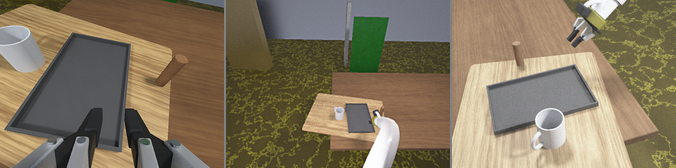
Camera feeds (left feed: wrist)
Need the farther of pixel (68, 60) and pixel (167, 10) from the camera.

That would be pixel (167, 10).

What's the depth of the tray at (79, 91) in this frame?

Somewhere near 23.7 centimetres.

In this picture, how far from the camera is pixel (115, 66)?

It's about 29.3 centimetres away.

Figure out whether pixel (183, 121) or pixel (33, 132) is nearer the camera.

Pixel (33, 132) is nearer the lens.

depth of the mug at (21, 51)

Roughly 21.0 centimetres from the viewpoint.

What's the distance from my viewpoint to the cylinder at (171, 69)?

Maybe 22.4 centimetres.

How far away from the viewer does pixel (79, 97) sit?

That's 22.8 centimetres.

